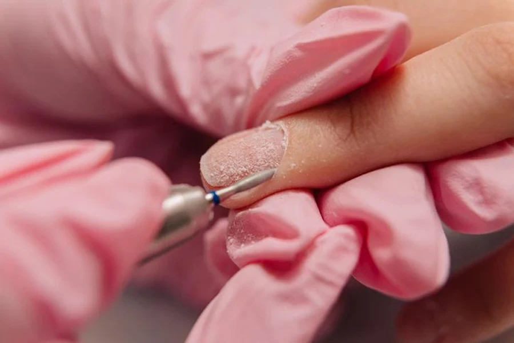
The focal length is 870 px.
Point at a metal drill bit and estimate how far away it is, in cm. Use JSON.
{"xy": [240, 186], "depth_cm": 12.8}
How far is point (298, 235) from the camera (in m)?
0.126
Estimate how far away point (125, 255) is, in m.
0.106
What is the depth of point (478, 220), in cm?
13.0
